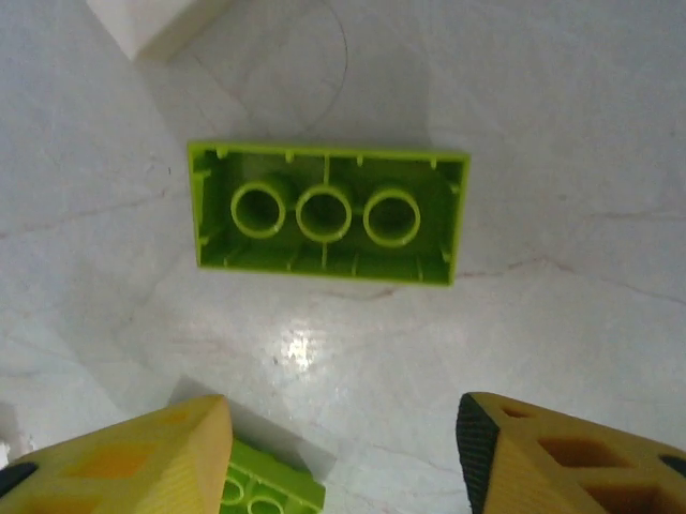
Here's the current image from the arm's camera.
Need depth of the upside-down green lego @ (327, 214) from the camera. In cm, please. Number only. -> 10.9
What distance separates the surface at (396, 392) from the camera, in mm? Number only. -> 140
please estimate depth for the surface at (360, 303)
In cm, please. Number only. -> 13.0
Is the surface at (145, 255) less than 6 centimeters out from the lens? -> no
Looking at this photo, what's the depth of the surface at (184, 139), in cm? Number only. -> 11.9
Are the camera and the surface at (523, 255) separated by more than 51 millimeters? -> yes
